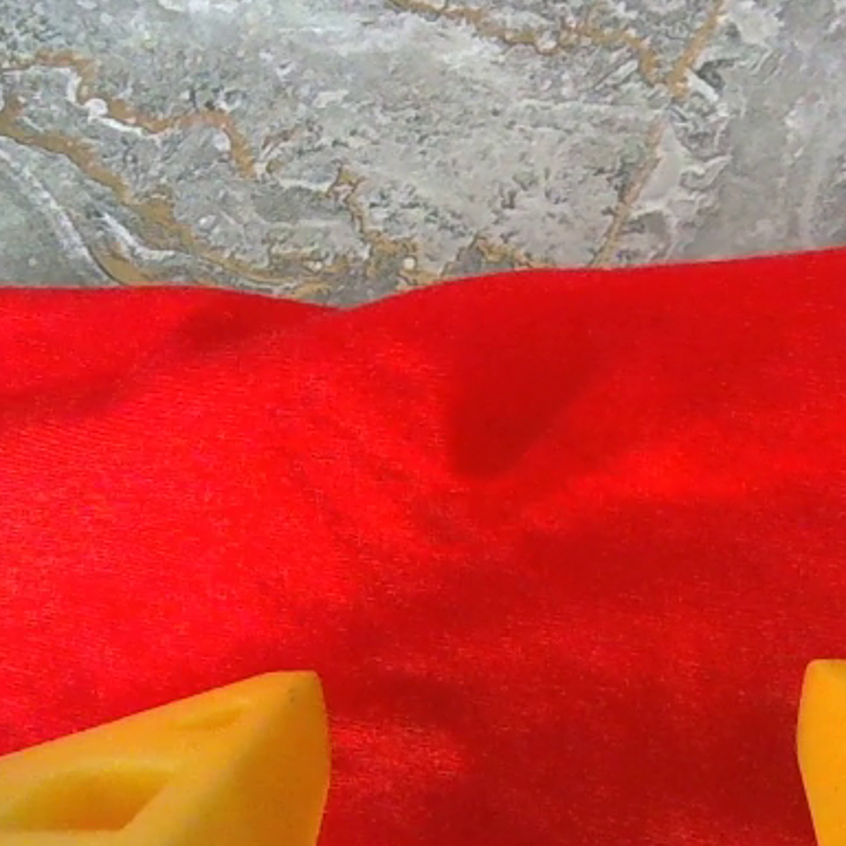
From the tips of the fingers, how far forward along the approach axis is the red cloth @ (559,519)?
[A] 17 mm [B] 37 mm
A
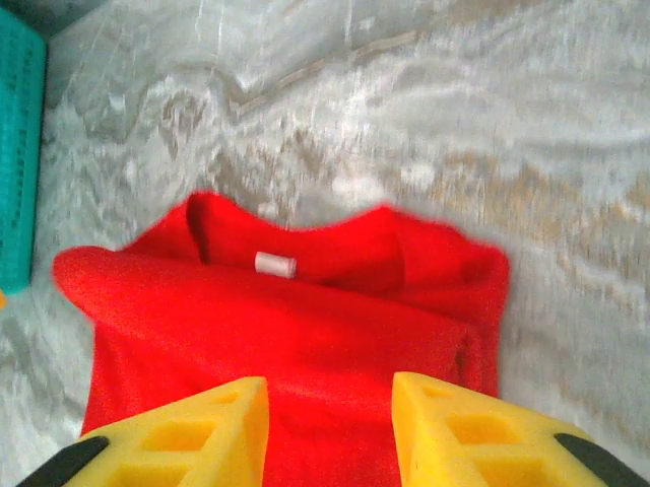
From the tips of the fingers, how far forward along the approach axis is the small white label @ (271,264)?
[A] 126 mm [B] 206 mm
A
